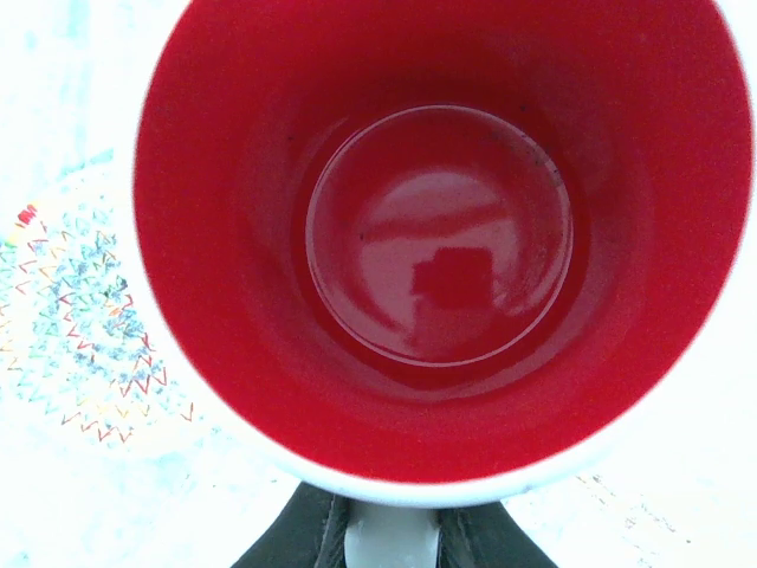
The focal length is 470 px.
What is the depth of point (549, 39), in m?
0.086
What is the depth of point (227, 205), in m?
0.088
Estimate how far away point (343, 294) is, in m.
0.130
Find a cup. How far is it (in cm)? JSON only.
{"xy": [438, 237], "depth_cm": 13.0}
